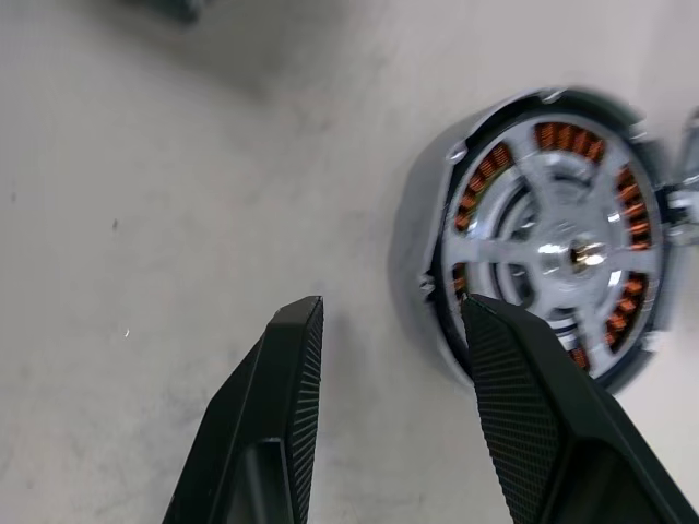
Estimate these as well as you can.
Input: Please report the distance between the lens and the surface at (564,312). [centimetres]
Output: 13.0 centimetres
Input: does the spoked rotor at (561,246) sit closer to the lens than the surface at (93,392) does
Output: no
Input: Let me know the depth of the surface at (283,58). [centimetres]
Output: 12.6 centimetres
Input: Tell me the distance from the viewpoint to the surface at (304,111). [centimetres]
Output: 13.0 centimetres
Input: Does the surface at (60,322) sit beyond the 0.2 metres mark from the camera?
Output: no
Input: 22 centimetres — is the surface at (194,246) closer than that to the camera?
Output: yes
